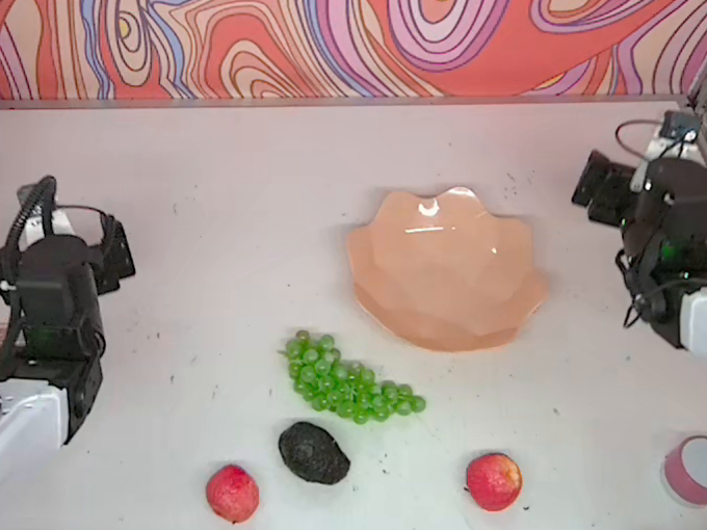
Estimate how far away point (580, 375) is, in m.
0.939
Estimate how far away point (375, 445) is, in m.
0.886
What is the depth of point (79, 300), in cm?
68.2
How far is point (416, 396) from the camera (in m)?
0.914
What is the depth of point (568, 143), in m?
1.202
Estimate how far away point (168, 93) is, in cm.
126.5
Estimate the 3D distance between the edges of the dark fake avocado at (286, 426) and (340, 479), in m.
0.081
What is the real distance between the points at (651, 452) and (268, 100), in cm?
75.3
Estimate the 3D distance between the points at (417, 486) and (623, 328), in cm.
32.9
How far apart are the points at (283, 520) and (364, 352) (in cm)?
22.0
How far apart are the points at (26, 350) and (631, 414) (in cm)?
70.3
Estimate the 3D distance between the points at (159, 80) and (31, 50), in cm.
20.2
